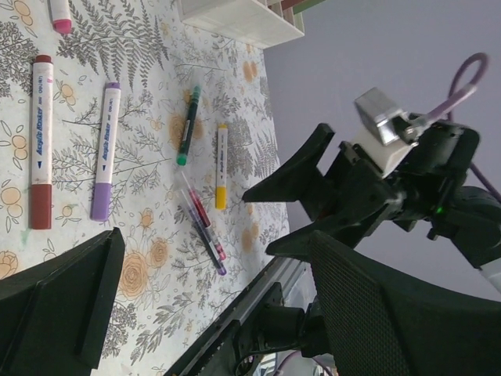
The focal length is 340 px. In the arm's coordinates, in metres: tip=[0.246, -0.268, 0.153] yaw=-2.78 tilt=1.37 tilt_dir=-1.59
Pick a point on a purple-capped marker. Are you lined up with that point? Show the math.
Purple-capped marker: pixel (112, 92)
Going straight down, the gripper lands at: (17, 247)
Error right in the picture ≈ 0.054 m
Error up in the picture ≈ 0.139 m
Picture right, in the arm's axes = (cos(yaw), sin(yaw)) = (cos(-2.78), sin(-2.78)) = (-0.935, -0.354)
Picture up, in the arm's axes = (-sin(yaw), cos(yaw)) = (0.354, -0.935)
Move = error right × picture right + error up × picture up = 0.054 × (-0.935, -0.354) + 0.139 × (0.354, -0.935) = (-0.001, -0.149) m
Goal = tip + move = (0.246, -0.268) + (-0.001, -0.149) = (0.245, -0.417) m
Length of the move = √((-0.001)² + (-0.149)²) = 0.149 m
Lined up (within 0.02 m)? 0.149 ≥ 0.02, so no
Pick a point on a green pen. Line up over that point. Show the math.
Green pen: pixel (183, 152)
Going straight down, the gripper lands at: (17, 247)
Error right in the picture ≈ 0.169 m
Error up in the picture ≈ 0.124 m
Picture right, in the arm's axes = (cos(yaw), sin(yaw)) = (cos(-2.78), sin(-2.78)) = (-0.935, -0.354)
Picture up, in the arm's axes = (-sin(yaw), cos(yaw)) = (0.354, -0.935)
Move = error right × picture right + error up × picture up = 0.169 × (-0.935, -0.354) + 0.124 × (0.354, -0.935) = (-0.114, -0.176) m
Goal = tip + move = (0.246, -0.268) + (-0.114, -0.176) = (0.132, -0.444) m
Length of the move = √((-0.114)² + (-0.176)²) = 0.210 m
Lined up already (within 0.02 m)? 0.210 ≥ 0.02, so no
